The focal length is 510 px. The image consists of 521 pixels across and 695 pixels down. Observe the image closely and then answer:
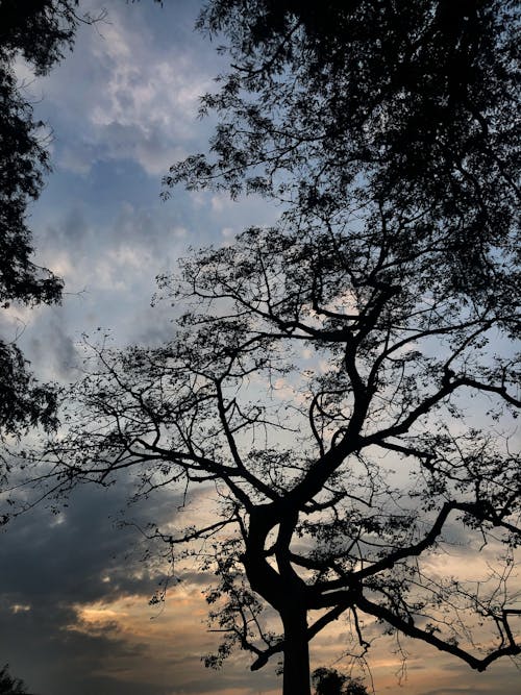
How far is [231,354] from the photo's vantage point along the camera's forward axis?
35.9 ft

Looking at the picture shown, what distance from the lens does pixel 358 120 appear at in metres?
7.97

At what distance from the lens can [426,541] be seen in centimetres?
953

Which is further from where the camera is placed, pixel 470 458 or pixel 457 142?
pixel 470 458

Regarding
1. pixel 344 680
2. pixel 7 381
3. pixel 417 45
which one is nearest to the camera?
pixel 417 45

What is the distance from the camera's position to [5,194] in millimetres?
9250

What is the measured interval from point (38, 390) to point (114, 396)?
1760mm

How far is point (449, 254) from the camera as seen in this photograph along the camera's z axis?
9.21 m

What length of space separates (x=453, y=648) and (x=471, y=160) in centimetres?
823

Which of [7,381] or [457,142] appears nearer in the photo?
[457,142]

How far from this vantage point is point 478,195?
7.90 meters

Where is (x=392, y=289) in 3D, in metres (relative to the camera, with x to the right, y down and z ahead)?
(2.40, -1.06, 9.28)

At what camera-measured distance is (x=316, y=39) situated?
26.1ft

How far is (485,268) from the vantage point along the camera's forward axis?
9109 millimetres

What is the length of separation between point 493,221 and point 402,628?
23.8 feet

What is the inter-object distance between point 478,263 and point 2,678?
1255 inches

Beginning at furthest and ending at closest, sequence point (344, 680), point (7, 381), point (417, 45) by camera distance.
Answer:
point (344, 680) > point (7, 381) > point (417, 45)

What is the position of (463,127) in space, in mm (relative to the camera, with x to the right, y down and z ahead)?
(3005, -3260, 7543)

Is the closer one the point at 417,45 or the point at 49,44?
the point at 417,45

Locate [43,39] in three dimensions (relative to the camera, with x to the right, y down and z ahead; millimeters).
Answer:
(-4217, -5987, 9875)

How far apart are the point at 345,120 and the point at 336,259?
2.66 m

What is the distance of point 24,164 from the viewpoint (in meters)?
9.55

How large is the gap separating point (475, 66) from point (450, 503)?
23.9 ft
